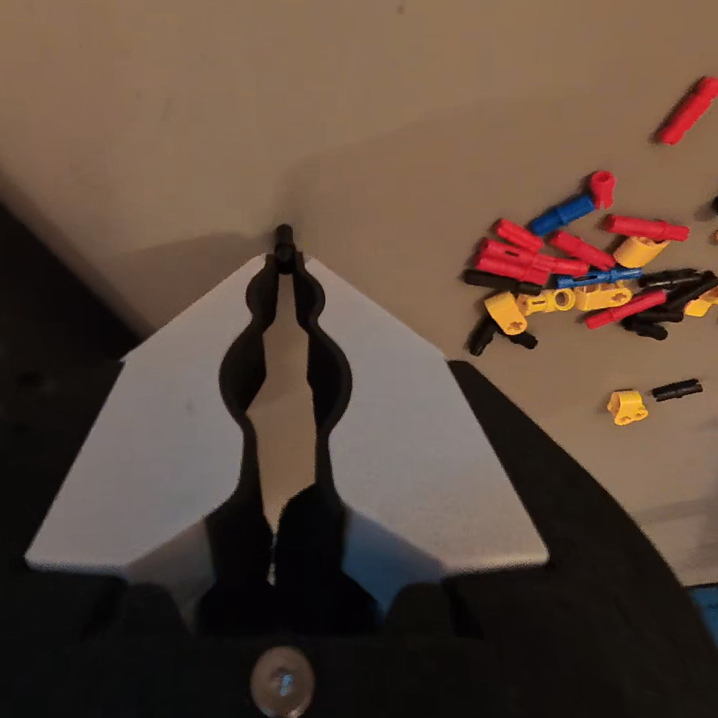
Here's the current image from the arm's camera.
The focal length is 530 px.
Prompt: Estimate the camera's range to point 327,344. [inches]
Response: 4 inches

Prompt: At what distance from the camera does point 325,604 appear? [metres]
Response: 0.27 metres

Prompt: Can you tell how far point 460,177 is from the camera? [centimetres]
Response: 14 centimetres

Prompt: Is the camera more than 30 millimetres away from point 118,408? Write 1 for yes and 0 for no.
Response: 1

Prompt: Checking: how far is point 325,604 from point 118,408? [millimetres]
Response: 218 millimetres

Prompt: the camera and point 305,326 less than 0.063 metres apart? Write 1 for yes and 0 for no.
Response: 0

